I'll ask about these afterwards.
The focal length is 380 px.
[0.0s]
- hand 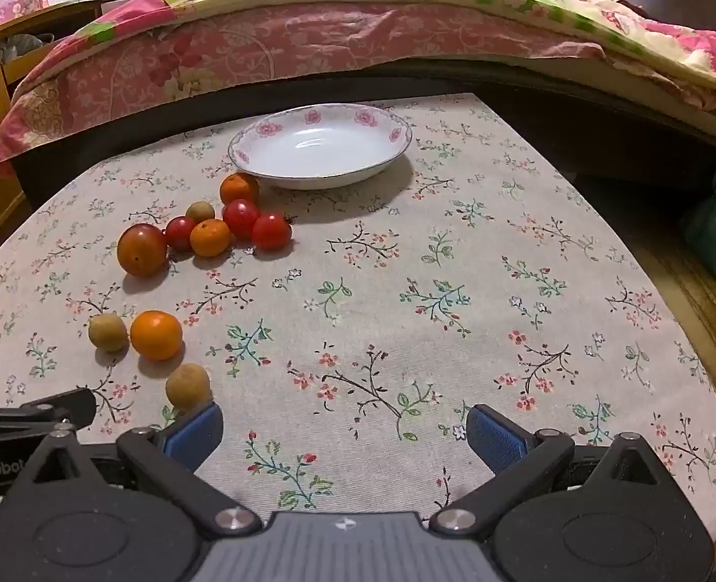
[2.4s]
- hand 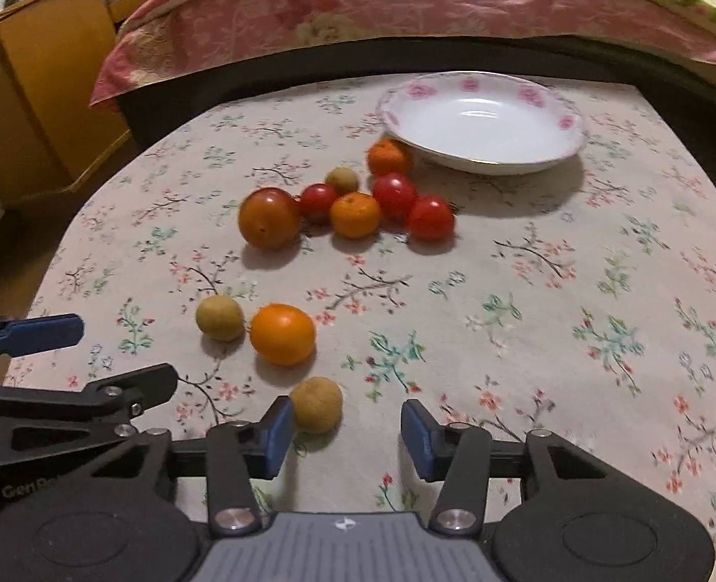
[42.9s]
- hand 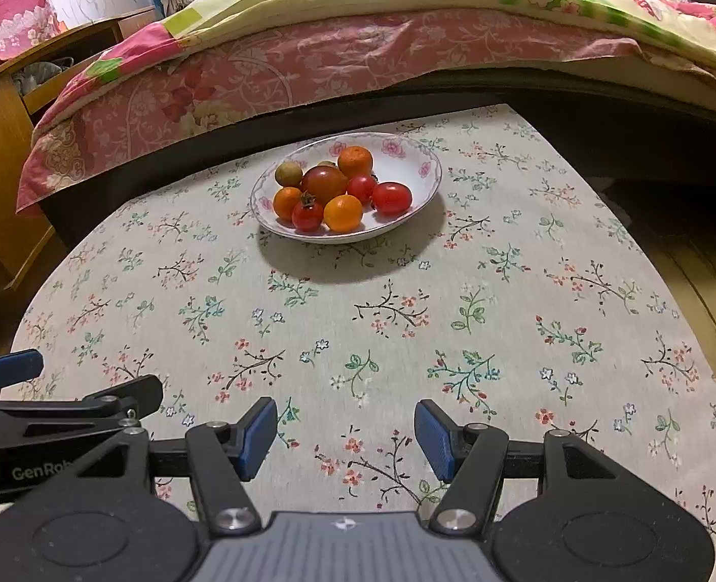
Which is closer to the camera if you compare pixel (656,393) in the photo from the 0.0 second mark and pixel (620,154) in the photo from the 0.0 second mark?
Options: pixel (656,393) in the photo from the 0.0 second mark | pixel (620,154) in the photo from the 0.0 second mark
pixel (656,393) in the photo from the 0.0 second mark
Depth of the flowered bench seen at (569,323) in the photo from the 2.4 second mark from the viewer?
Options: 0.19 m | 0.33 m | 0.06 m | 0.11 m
0.19 m
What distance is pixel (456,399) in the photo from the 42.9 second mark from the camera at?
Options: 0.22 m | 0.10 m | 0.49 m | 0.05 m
0.22 m
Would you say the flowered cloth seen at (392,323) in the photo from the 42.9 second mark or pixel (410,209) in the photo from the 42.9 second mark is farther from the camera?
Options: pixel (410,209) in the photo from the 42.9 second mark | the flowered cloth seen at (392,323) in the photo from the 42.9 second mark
pixel (410,209) in the photo from the 42.9 second mark
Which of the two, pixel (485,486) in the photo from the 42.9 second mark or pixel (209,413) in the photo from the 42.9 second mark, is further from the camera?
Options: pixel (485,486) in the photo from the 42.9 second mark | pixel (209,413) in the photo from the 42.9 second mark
pixel (209,413) in the photo from the 42.9 second mark
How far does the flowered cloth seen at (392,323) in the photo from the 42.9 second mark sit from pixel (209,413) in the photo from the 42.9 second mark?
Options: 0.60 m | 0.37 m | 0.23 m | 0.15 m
0.15 m
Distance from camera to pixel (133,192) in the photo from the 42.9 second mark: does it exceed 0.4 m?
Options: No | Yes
Yes
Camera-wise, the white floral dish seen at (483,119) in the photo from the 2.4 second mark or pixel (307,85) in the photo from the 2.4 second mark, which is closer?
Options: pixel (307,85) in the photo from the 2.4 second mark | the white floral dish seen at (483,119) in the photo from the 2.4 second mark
the white floral dish seen at (483,119) in the photo from the 2.4 second mark
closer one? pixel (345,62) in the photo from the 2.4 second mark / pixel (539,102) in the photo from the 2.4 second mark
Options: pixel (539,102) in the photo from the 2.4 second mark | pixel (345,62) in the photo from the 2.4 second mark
pixel (539,102) in the photo from the 2.4 second mark
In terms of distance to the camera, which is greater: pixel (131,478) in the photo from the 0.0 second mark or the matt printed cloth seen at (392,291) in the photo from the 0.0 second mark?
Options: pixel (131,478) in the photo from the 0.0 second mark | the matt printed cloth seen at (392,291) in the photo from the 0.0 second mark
the matt printed cloth seen at (392,291) in the photo from the 0.0 second mark
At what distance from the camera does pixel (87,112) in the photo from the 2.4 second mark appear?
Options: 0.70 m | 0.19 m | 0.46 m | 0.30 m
0.70 m
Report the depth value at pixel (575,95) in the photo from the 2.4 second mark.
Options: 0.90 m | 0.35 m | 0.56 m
0.35 m
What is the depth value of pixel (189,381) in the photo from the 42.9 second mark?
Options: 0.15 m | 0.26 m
0.26 m
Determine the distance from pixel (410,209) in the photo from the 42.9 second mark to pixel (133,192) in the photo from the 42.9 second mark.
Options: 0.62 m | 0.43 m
0.43 m
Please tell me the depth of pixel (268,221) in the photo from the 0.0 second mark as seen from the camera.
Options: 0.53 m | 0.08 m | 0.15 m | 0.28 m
0.28 m
